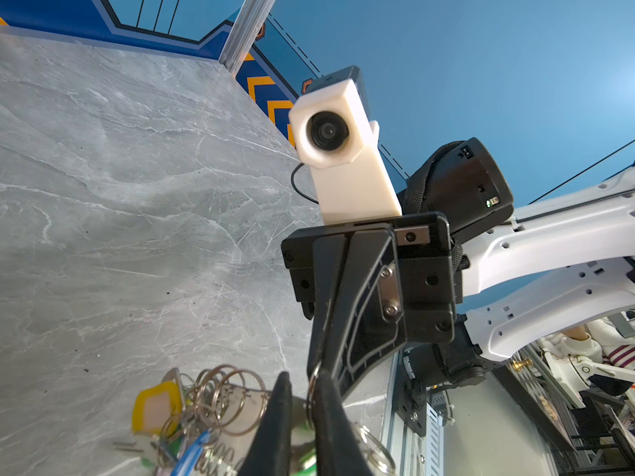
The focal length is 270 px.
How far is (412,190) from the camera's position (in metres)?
0.225

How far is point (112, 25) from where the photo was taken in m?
0.442

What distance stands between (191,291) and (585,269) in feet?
1.503

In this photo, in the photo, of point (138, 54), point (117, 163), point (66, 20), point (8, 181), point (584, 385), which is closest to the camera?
point (8, 181)

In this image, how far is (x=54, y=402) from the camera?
0.191m

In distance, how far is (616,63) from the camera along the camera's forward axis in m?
0.498

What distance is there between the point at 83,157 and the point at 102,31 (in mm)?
297

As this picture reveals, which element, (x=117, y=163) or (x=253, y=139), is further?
(x=253, y=139)

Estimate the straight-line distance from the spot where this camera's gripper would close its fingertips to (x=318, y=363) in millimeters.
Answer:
10

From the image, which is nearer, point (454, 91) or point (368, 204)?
point (368, 204)

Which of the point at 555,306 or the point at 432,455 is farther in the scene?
the point at 432,455

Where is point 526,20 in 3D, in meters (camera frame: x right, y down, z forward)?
(0.391, -0.382, 0.514)

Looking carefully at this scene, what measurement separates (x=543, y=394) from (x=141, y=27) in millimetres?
1337

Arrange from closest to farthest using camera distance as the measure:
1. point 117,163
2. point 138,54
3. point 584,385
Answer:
point 117,163 < point 138,54 < point 584,385

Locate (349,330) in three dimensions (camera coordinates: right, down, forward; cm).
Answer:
(1.3, 3.6, 11.1)

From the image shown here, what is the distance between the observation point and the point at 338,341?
0.107 meters

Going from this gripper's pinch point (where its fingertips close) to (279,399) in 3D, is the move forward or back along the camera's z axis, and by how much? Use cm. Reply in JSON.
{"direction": "back", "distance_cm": 1.8}

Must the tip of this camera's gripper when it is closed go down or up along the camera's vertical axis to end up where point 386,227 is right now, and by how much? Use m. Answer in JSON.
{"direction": "up", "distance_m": 0.055}

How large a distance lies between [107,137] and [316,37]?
525 millimetres

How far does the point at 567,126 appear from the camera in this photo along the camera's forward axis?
55.2 cm

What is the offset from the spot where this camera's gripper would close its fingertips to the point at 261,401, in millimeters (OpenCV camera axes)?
(-21, 23, 32)

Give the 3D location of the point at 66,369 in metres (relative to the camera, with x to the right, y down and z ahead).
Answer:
(-0.199, 0.098, 0.203)

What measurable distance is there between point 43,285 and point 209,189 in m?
0.230

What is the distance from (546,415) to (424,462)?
57.4cm

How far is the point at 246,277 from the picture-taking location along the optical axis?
37.0cm

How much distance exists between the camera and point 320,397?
0.081 metres

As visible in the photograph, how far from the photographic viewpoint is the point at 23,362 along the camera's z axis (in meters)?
0.189
